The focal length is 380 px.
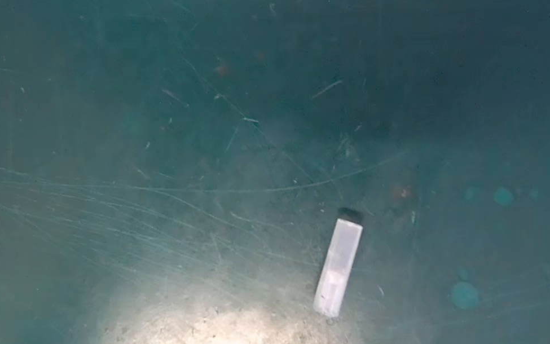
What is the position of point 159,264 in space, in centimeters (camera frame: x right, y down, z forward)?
(-5.5, 4.1, 18.0)

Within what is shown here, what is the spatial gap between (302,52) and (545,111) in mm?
106

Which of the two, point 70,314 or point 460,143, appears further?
point 70,314

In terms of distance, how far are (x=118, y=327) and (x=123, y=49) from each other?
122 mm

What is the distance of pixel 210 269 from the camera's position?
0.178 m

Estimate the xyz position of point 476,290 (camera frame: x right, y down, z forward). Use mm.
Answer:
(94, 52, 170)

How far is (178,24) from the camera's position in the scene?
0.556 feet

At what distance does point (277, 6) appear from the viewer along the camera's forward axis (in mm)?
166

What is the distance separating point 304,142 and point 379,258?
0.198ft

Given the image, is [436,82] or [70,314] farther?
[70,314]

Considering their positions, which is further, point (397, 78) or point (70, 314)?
point (70, 314)

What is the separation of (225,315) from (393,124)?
0.372ft

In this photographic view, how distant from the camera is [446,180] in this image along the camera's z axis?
0.547 feet

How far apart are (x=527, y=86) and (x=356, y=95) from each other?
72 millimetres

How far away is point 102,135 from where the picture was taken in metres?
0.176

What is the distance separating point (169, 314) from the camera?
0.182 m

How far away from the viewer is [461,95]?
163 millimetres

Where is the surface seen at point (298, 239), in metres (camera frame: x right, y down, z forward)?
(0.011, 0.029, 0.174)

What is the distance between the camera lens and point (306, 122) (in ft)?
0.554

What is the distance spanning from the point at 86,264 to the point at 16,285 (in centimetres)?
3.7

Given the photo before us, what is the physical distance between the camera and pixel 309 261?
0.174 metres
